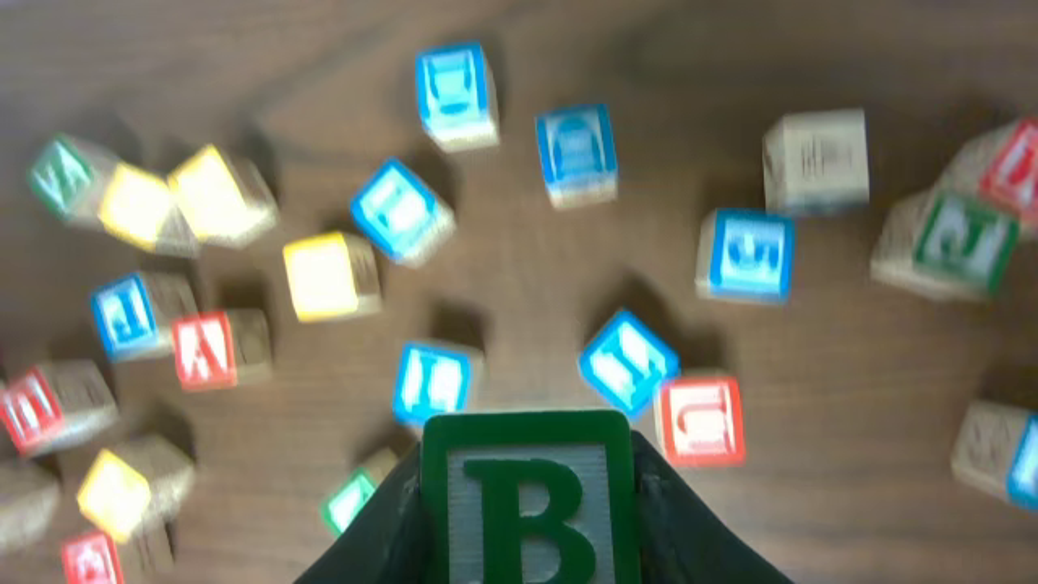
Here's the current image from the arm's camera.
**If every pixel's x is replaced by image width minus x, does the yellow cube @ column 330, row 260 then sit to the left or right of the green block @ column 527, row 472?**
Right

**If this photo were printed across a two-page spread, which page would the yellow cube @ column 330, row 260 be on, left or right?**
Left

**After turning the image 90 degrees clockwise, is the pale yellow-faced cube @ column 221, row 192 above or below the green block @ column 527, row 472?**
Above

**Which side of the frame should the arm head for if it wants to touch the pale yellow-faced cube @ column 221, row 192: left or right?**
Left

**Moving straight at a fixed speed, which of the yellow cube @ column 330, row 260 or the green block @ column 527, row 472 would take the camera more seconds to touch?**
The yellow cube

